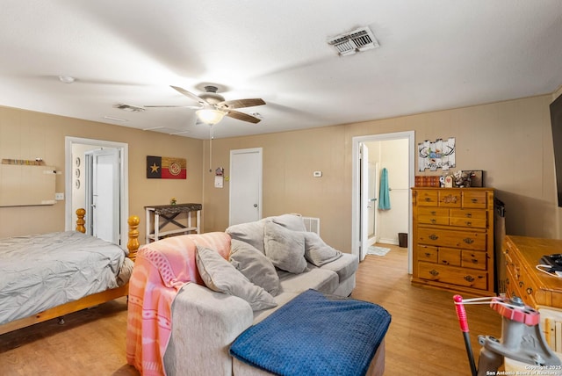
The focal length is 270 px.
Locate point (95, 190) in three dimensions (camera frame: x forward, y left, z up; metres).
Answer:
(5.30, 3.63, -0.04)

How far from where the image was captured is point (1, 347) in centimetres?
229

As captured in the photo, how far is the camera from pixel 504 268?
10.5ft

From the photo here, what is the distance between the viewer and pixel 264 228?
287cm

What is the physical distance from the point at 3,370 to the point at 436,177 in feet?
15.9

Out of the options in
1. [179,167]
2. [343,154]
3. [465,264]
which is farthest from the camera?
[179,167]

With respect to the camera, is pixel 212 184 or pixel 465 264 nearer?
pixel 465 264

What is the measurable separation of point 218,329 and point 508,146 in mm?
3935

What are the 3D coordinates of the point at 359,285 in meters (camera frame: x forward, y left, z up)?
(3.70, -1.07, -1.32)

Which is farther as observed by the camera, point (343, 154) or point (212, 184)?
point (212, 184)

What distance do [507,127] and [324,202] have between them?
2.75 meters

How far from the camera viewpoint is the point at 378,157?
6465mm

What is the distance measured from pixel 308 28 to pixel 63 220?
4.50 metres

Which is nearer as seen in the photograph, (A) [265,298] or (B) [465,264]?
(A) [265,298]

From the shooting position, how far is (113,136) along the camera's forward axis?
4766 mm

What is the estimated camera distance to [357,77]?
267cm

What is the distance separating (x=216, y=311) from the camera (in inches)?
61.1

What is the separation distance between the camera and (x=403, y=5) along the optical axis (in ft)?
5.32

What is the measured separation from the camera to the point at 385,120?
169 inches

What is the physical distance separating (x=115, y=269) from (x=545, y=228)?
4819mm

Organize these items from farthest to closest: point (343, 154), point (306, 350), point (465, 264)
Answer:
1. point (343, 154)
2. point (465, 264)
3. point (306, 350)

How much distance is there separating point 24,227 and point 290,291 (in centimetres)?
404

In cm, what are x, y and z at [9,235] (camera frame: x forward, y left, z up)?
(371, 372, -65)
